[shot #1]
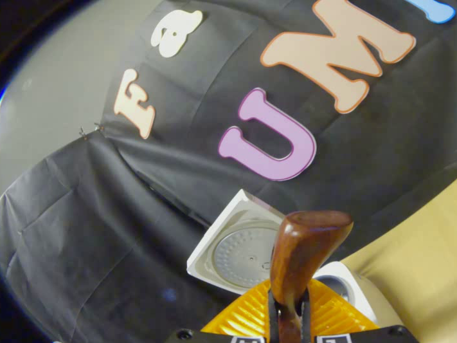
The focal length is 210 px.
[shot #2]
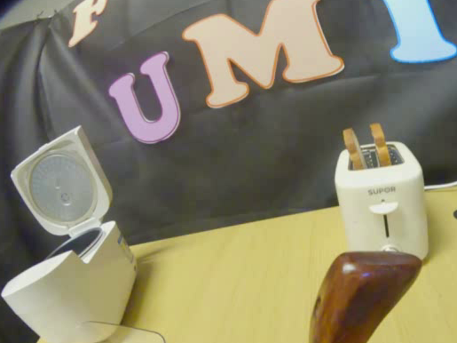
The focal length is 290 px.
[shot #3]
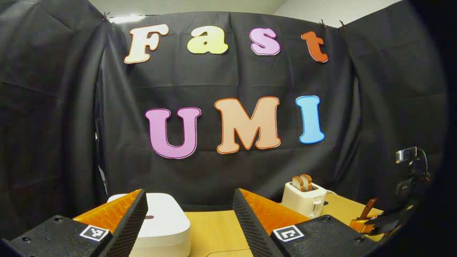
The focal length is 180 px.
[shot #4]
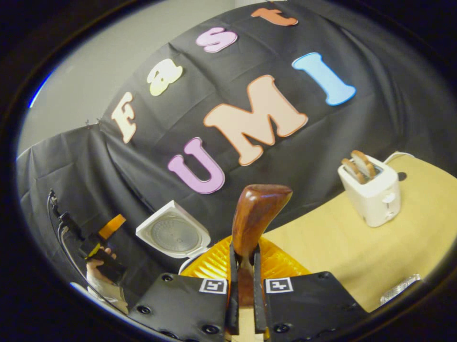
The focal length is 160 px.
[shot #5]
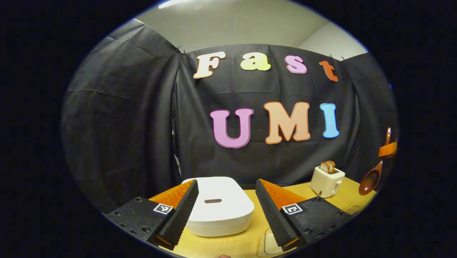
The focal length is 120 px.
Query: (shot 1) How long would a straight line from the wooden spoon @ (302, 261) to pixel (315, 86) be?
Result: The distance is about 52.6 cm.
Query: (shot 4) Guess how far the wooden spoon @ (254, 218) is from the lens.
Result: Looks like 8.4 cm.
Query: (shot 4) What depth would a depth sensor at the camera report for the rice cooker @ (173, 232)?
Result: I'd estimate 46.3 cm.
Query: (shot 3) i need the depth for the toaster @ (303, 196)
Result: Estimated at 55.6 cm.
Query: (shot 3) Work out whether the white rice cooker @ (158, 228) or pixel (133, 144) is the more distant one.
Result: Pixel (133, 144) is deeper.
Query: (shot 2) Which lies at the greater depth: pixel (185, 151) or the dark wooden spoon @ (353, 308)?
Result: My answer is pixel (185, 151).
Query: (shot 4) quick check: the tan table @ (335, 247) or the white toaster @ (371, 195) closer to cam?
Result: It looks like the white toaster is nearer.
